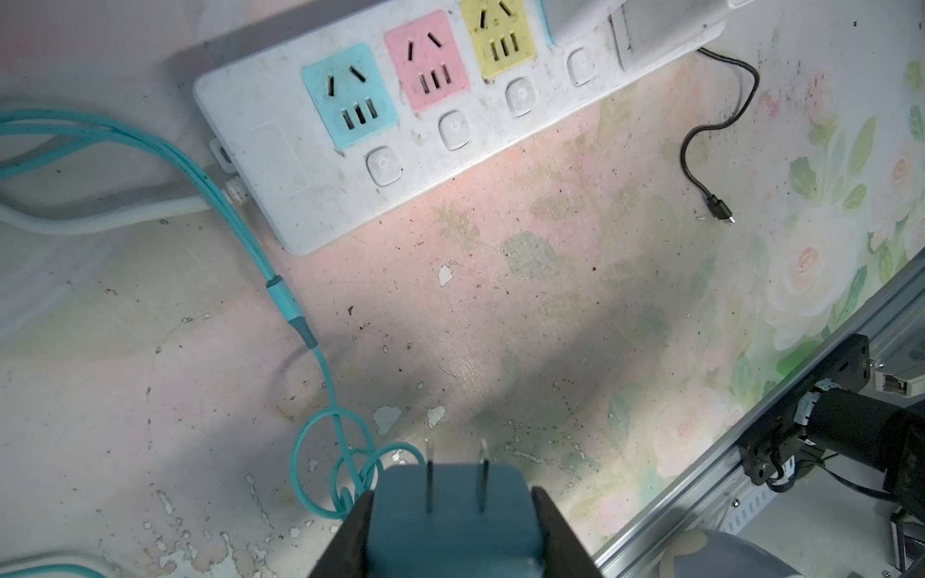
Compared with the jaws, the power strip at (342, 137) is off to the left.
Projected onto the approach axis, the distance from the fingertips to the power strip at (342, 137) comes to 4.1 in.
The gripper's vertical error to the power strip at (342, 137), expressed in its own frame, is 3.4 in up.
